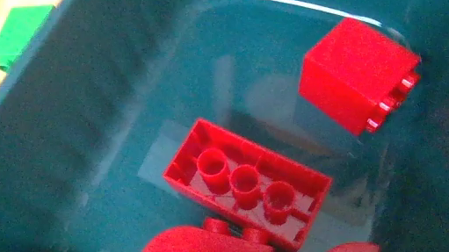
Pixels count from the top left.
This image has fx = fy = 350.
1. Suppose the red lego located at <358, 75> is to be moved into the smaller green brick located at <25, 20>'s column of the photo. Is the needed shift toward the right? Return JSON.
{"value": "no"}
2. Shifting the red lego located at <358, 75> which way, right or left in the camera view, would widen the horizontal gap between it and the smaller green brick located at <25, 20>? Return JSON.
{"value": "right"}
